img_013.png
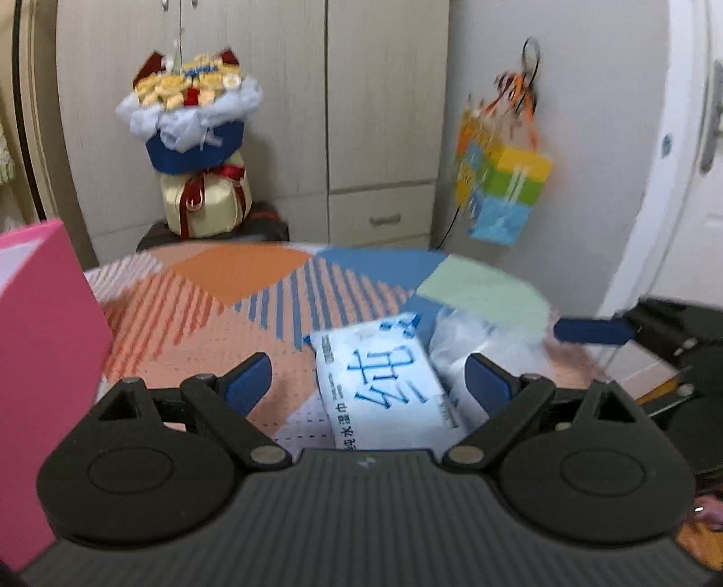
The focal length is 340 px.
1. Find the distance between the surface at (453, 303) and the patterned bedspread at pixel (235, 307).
18.9cm.
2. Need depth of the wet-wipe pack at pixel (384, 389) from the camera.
17.5cm.
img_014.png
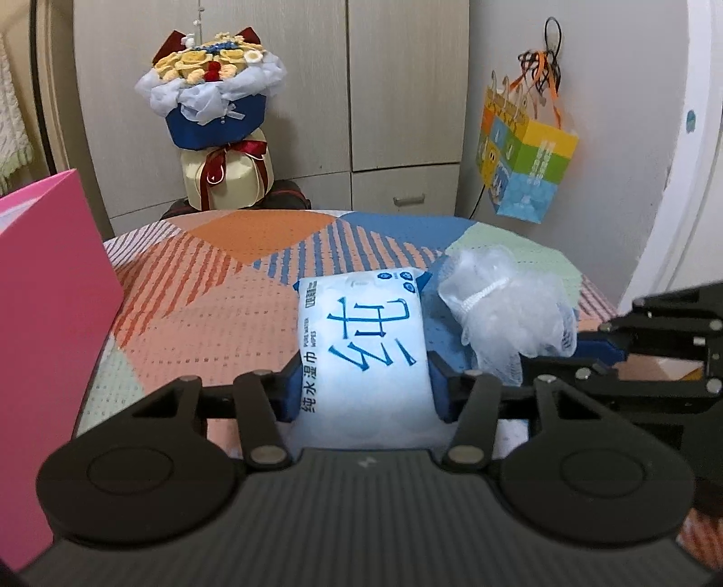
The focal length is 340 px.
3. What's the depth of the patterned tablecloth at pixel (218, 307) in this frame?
21.9cm.
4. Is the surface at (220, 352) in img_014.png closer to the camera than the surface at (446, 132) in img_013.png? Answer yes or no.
Yes.
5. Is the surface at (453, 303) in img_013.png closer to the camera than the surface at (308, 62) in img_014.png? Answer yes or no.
Yes.
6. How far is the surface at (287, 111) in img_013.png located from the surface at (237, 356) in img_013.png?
69.9cm.
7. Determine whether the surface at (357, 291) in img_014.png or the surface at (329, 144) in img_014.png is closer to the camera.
The surface at (357, 291) in img_014.png.
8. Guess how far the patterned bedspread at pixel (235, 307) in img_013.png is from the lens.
27.2cm.
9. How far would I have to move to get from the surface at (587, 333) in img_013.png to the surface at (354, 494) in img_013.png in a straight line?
19.6cm.
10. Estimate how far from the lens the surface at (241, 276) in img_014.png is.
25.1cm.
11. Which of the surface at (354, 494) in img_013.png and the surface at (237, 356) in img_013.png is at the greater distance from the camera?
The surface at (237, 356) in img_013.png.
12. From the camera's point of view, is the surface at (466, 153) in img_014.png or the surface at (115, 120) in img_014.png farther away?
The surface at (466, 153) in img_014.png.
